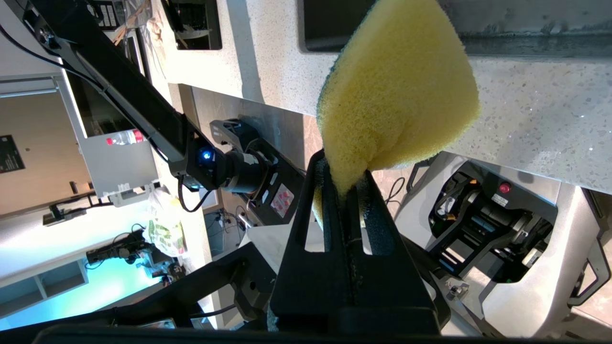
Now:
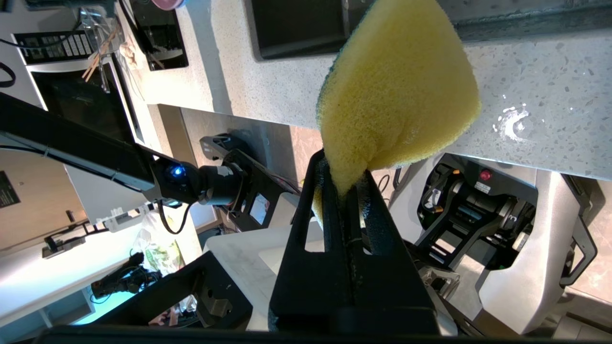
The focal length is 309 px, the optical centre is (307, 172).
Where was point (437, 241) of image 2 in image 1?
[447, 249]
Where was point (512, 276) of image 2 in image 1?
[519, 291]
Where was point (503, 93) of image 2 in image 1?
[585, 114]
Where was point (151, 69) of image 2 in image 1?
[178, 47]
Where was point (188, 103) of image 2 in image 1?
[215, 87]
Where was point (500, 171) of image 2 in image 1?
[521, 185]
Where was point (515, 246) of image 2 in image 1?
[525, 262]
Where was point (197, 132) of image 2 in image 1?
[206, 114]
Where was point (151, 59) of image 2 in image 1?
[176, 37]
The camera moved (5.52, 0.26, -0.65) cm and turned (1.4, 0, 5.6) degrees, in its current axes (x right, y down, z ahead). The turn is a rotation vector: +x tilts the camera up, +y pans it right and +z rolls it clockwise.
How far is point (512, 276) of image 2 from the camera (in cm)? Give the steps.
In image 1: (519, 291)
Lens distortion: small
Corrected for the turn = (519, 291) rotated by (-1.4, 0, -5.6) degrees = (532, 278)
Shift in x = 532 − 512 = 20 px
Pixels from centre = 532 − 307 = 225 px
Depth = (focal length × move right − pixels from centre × move ahead) ÷ shift = (309 × 5.52 − 225 × (-0.65)) ÷ 20 = (1705.68 − (-146.25)) ÷ 20 = 1851.93 ÷ 20 = 92.6 cm
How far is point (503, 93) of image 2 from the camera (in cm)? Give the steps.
In image 1: (585, 114)
Lens distortion: small
Corrected for the turn = (585, 114) rotated by (-1.4, 0, -5.6) degrees = (577, 95)
Shift in x = 577 − 503 = 74 px
Pixels from centre = 577 − 307 = 270 px
Depth = (focal length × move right − pixels from centre × move ahead) ÷ shift = (309 × 5.52 − 270 × (-0.65)) ÷ 74 = (1705.68 − (-175.5)) ÷ 74 = 1881.18 ÷ 74 = 25.4 cm
